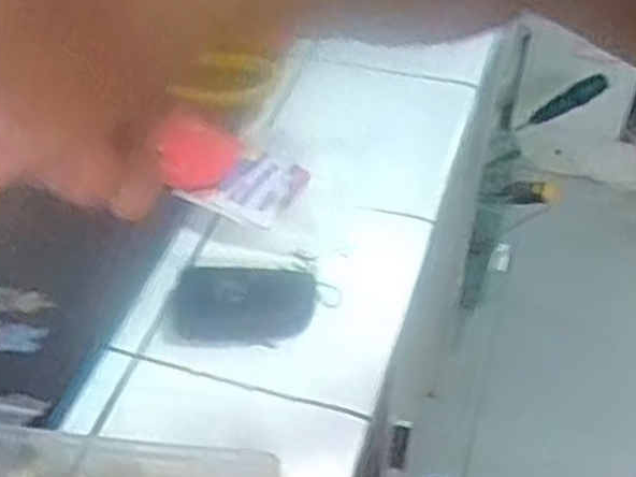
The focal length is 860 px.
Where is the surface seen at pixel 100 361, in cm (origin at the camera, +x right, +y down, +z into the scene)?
(-9.5, 5.4, 37.5)

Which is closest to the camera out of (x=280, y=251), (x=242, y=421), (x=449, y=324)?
(x=242, y=421)

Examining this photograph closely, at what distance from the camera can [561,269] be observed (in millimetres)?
1327

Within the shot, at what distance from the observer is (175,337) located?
1.247ft

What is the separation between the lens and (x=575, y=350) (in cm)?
136.0

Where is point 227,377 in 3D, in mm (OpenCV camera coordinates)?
(-39, 60, 371)

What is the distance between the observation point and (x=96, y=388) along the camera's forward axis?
1.220ft

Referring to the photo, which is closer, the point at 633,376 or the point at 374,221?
the point at 374,221

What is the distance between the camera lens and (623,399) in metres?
1.380

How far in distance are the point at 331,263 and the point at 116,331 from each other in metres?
0.105

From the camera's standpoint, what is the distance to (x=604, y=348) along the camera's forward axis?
1.360 meters

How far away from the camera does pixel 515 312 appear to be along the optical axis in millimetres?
1286

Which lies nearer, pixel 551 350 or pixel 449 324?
pixel 449 324

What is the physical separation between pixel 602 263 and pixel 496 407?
0.897ft

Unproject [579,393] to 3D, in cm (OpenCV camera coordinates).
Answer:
(41.6, 24.7, 137.6)

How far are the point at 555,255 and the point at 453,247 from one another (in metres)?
0.242

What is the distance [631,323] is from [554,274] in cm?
14.2

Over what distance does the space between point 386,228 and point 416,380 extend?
0.837 meters

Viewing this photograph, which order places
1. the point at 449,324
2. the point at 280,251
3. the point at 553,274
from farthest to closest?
the point at 553,274 > the point at 449,324 > the point at 280,251

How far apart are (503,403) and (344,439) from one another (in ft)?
3.435

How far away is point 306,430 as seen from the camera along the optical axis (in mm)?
354

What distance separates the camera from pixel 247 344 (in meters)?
0.378

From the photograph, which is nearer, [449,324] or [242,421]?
[242,421]
